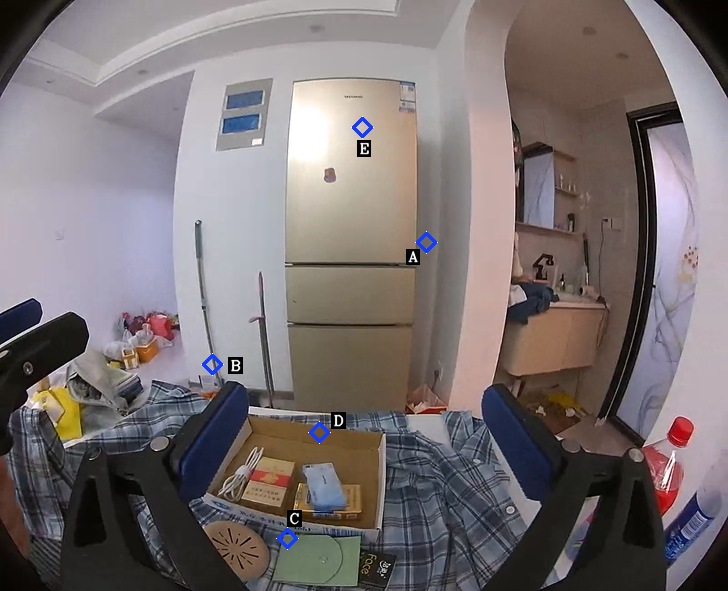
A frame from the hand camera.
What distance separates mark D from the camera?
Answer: 42cm
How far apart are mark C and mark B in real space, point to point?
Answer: 177cm
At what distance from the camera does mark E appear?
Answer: 95cm
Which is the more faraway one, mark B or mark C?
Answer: mark B
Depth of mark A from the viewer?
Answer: 159cm
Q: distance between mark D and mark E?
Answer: 106cm
